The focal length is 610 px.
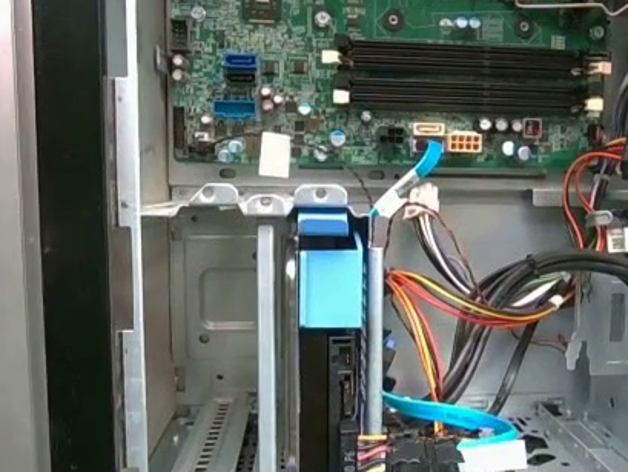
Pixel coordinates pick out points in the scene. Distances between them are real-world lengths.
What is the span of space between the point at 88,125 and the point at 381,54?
193mm

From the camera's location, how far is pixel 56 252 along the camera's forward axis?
18.5cm

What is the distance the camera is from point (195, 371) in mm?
365

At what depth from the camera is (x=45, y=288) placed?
0.611ft

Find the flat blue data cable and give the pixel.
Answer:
(446,409)

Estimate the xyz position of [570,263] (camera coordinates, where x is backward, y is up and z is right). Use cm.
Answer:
(-29.5, -1.4, 12.9)

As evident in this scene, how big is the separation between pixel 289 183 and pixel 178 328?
4.17 inches

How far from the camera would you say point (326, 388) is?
8.37 inches

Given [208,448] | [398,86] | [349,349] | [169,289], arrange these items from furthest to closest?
[169,289] > [398,86] > [208,448] > [349,349]

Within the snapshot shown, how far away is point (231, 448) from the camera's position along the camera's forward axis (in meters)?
0.287

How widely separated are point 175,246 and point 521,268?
0.194m

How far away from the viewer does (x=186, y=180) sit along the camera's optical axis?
350mm

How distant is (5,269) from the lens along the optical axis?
1.189 feet

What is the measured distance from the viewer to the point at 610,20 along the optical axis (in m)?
0.347

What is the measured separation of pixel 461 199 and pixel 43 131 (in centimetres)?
24.1

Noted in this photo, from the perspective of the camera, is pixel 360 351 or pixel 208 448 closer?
pixel 360 351

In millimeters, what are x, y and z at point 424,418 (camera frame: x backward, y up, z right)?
(-265, -81, 49)

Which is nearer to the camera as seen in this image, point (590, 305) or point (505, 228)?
point (590, 305)
